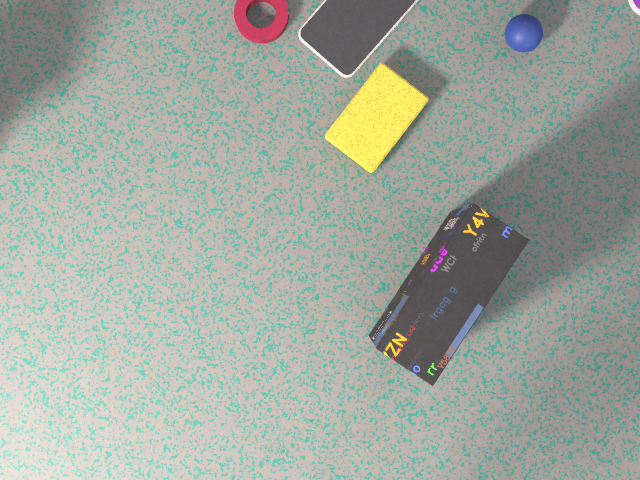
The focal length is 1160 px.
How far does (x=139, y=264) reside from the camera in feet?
4.034

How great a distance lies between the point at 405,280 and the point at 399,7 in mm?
289

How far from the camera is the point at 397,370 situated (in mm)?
1228

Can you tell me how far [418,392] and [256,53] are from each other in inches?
15.75

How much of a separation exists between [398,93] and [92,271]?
37.4 centimetres

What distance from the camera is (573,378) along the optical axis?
1.228 meters

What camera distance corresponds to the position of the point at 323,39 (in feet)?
4.019

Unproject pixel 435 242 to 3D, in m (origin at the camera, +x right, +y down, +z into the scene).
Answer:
(0.116, 0.003, 1.162)

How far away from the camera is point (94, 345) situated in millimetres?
1228

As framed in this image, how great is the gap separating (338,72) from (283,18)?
0.081 meters

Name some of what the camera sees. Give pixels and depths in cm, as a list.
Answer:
- ball (523, 33): 119.4 cm

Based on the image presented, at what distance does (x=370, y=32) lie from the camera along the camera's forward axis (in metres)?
1.225

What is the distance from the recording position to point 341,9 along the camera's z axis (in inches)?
48.24

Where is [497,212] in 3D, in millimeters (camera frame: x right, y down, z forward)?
(189, -29, 1230)

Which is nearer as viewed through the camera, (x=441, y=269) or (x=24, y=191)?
(x=441, y=269)

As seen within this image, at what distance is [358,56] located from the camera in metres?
1.225

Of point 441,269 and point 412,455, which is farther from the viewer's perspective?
point 412,455
